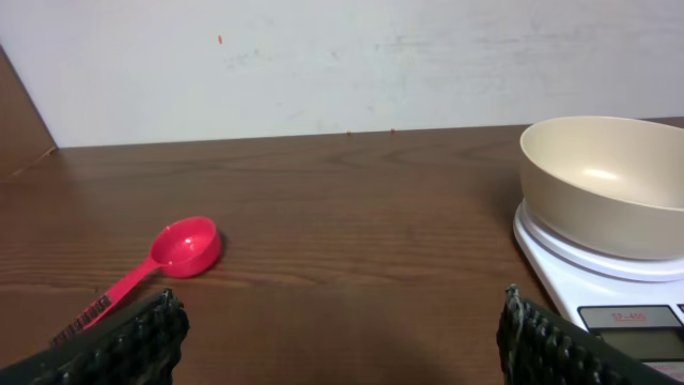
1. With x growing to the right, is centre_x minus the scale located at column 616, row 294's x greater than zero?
no
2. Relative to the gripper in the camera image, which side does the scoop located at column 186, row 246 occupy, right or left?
left
